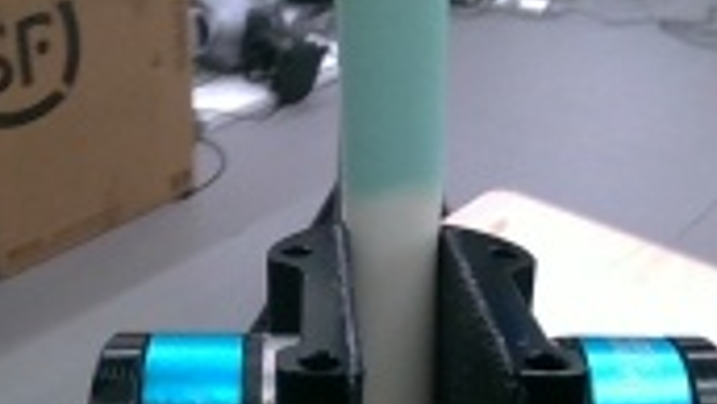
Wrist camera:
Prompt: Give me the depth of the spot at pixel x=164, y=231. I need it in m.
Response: 1.96

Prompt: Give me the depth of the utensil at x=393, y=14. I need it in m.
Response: 0.09

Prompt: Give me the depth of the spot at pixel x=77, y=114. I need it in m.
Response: 1.77

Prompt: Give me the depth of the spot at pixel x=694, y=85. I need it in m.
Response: 2.92

